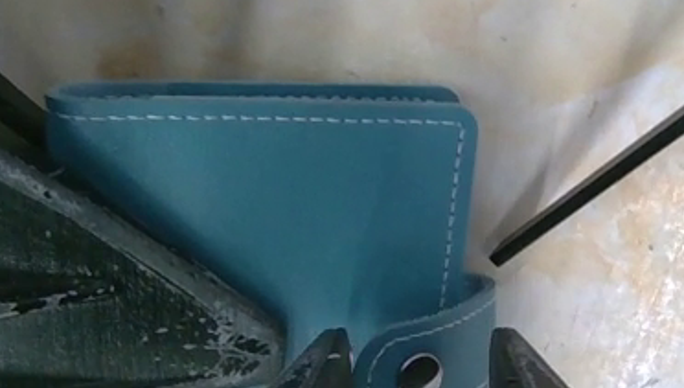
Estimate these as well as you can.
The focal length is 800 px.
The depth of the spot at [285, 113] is 14.3 centimetres.
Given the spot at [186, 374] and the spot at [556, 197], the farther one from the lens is the spot at [556, 197].
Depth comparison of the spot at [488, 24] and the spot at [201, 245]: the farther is the spot at [488, 24].
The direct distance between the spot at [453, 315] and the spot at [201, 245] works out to 4.9 centimetres.
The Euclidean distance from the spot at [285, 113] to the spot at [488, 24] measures 5.6 centimetres.
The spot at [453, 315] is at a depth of 15.2 centimetres.
